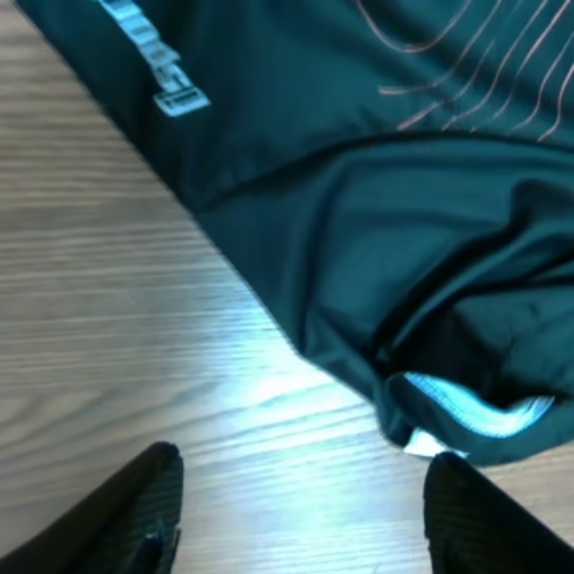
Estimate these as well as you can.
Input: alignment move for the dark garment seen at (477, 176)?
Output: right by 6.7 cm; up by 2.3 cm
